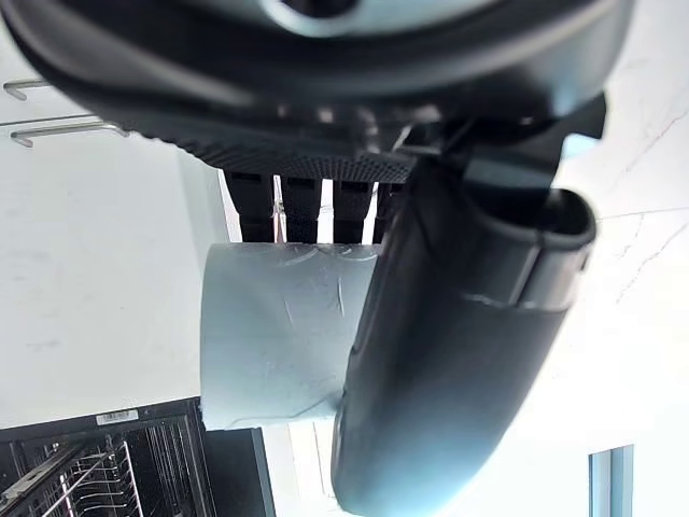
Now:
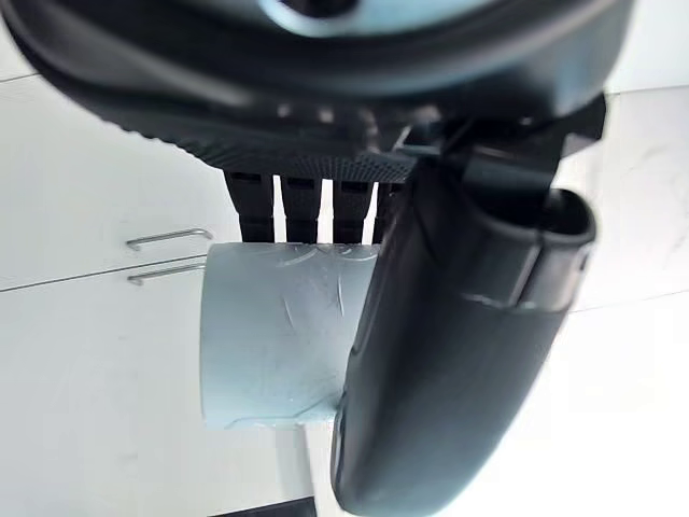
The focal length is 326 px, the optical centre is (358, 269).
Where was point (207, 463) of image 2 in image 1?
[137, 360]
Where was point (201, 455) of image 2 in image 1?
[130, 352]
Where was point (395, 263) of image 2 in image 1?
on the gripper
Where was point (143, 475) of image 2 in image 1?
[66, 372]
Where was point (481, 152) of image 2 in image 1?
on the gripper
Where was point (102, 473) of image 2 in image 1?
[19, 371]
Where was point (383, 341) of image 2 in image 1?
on the gripper
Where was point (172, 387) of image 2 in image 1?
[89, 283]
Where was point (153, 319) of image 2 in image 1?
[55, 206]
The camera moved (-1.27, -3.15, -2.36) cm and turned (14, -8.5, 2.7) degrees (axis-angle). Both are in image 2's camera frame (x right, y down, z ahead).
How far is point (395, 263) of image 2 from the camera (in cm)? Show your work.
In image 1: it moves with the camera, so can't triangulate
Estimated depth ~ 5.7 cm
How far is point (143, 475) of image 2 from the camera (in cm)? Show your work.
In image 1: (66, 372)
Lens distortion: small
Corrected for the turn = (66, 372) rotated by (-14, 8.5, -2.7) degrees = (124, 463)
Disparity in x = 124 - 143 = -19 px
Pixels from centre = 124 - 358 = -234 px
Depth = (focal length * move right - pixels from centre * move ahead) / disparity = (326 * (-1.27) - (-234) * (-2.36)) / (-19) = (-414.02 - 552.24) / (-19) = -966.26 / (-19) = 50.9 cm
